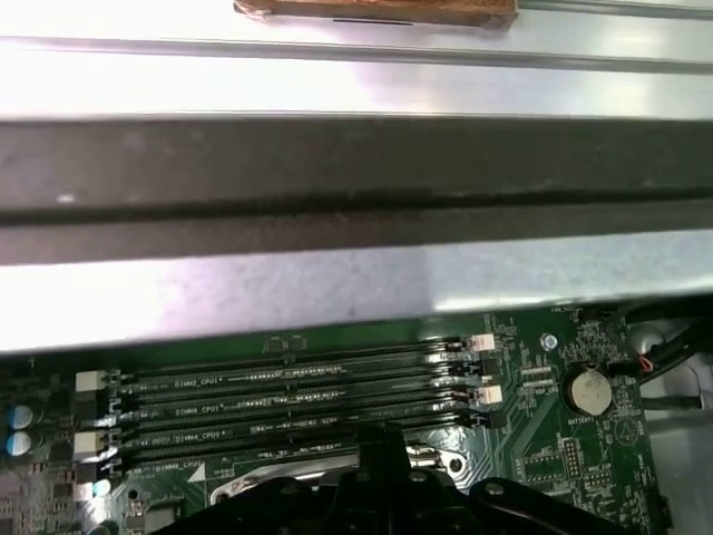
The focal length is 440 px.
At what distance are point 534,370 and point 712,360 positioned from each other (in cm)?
11.7

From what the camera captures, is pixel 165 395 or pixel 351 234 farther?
pixel 165 395

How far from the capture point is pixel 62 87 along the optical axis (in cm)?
20.5

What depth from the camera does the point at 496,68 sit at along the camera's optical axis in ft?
0.813

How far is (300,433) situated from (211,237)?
0.503 feet

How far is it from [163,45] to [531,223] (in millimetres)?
232

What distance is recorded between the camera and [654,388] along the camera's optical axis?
0.224 m

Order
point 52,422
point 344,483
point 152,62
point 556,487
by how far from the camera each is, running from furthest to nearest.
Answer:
point 152,62 > point 556,487 > point 52,422 > point 344,483

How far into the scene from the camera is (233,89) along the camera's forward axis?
21.8 centimetres

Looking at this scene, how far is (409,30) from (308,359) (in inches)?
7.35

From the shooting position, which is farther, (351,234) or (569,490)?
(569,490)

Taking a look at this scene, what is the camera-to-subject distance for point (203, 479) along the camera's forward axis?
167 millimetres

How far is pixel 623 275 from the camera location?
43 millimetres

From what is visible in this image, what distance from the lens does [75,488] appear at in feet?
0.523

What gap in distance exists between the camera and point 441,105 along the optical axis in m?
0.237

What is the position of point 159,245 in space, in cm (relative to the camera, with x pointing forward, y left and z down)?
(3.6, 1.6, -0.2)

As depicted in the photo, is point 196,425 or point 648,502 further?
point 648,502

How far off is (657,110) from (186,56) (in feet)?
0.877

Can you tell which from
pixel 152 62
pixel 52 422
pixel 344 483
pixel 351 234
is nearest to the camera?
pixel 351 234

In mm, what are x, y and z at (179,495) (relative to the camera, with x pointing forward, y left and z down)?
(165, 66, 84)

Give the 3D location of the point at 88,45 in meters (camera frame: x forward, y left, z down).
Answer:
(0.210, 0.128, -0.109)

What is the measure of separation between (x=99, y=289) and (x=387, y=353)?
0.159 meters

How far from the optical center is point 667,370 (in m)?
0.219
